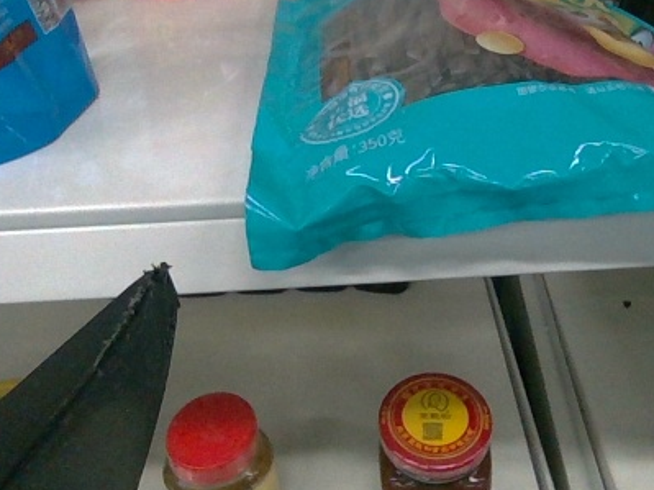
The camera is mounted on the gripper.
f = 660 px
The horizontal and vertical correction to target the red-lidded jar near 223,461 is 0.10 metres left and 0.28 metres down.
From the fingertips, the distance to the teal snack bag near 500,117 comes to 0.14 metres.
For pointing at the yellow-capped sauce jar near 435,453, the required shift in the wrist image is down.
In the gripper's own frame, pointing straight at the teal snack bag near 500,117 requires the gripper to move down.
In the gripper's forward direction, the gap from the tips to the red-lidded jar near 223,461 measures 0.16 metres.
